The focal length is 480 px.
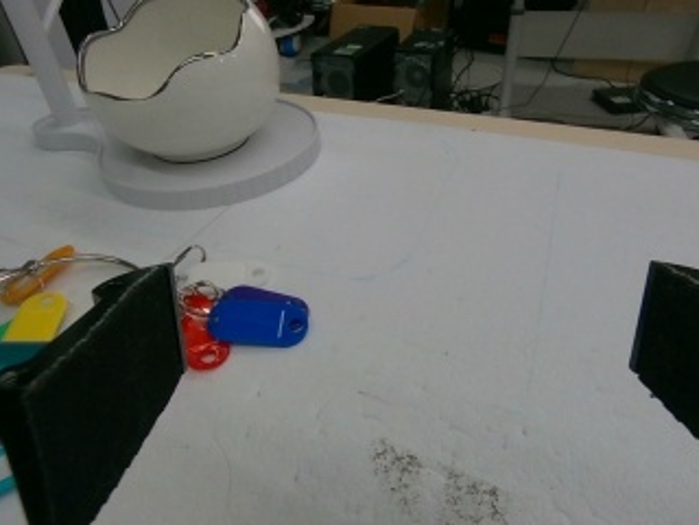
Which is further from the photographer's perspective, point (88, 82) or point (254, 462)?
point (88, 82)

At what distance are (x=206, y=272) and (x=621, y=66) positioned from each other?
2363 millimetres

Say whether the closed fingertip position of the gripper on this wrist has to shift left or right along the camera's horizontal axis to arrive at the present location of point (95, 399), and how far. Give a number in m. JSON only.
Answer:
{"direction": "left", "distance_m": 0.045}

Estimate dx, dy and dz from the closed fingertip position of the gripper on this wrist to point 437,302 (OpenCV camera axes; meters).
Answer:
(0.034, 0.014, 0.125)

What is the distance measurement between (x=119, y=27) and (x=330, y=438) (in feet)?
1.096

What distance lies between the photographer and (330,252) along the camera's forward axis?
272 mm

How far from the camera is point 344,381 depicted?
20.4cm

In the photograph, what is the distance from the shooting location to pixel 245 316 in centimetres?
22.0

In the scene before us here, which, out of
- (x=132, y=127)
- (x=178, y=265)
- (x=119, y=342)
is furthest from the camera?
(x=132, y=127)

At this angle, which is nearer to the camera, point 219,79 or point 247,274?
point 247,274

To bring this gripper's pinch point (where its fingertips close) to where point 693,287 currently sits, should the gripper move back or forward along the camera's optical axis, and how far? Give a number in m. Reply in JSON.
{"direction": "back", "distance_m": 0.037}

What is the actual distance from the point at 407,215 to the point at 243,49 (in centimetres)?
14.3

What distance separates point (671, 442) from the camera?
17.5 cm

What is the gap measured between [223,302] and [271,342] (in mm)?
31

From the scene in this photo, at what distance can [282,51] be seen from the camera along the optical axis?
2810 mm

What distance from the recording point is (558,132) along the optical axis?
390 millimetres

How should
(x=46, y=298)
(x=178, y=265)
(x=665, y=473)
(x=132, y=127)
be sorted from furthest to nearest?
(x=132, y=127), (x=178, y=265), (x=46, y=298), (x=665, y=473)

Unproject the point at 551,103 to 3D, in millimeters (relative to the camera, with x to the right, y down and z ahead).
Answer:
(872, -684, 2030)

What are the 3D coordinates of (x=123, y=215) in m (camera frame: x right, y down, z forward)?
(-0.149, -0.031, 0.314)

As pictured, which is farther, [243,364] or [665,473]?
[243,364]

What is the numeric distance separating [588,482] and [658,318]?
11.0 centimetres

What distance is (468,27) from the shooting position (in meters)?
2.568

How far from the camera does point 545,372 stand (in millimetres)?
201

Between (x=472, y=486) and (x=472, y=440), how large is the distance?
0.70 inches

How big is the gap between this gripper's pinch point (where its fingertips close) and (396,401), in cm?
9.8

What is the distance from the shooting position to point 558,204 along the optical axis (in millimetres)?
297

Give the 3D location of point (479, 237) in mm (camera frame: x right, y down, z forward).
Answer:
(76, -15, 275)
